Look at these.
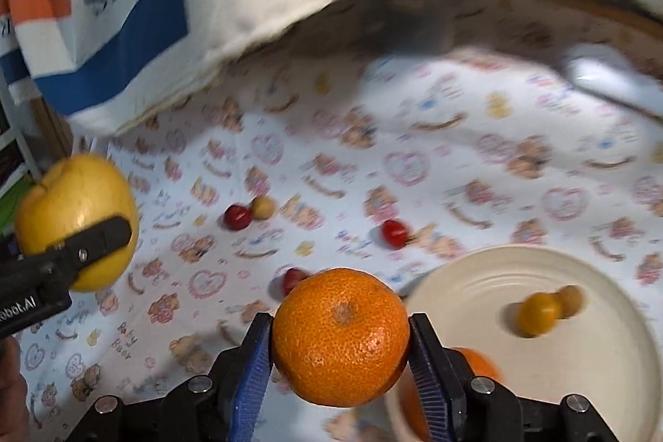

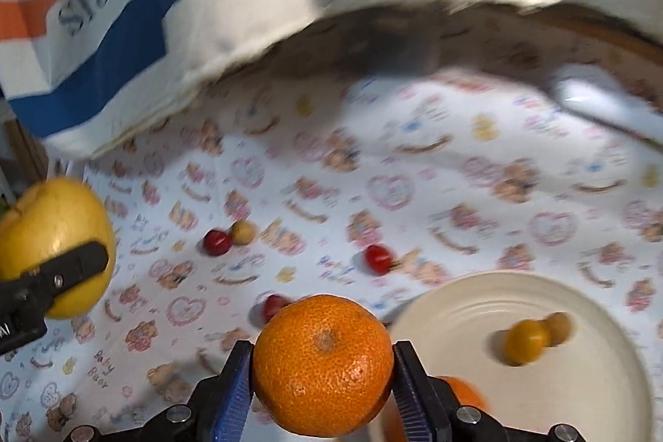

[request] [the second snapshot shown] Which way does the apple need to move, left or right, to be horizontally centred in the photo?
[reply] right
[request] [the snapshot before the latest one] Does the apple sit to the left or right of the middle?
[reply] left
